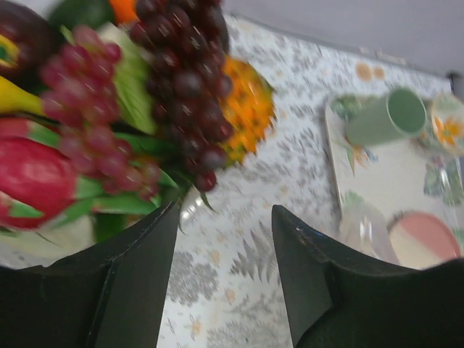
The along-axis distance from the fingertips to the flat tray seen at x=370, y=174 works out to 9.8 inches.
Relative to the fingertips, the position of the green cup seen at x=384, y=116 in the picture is higher.
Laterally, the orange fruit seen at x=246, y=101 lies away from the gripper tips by 0.8 inches right.
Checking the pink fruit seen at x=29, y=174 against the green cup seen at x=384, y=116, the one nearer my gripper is the pink fruit.
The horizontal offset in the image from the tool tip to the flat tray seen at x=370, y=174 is 10.2 inches right.
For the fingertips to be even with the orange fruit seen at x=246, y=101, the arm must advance 5.3 inches.
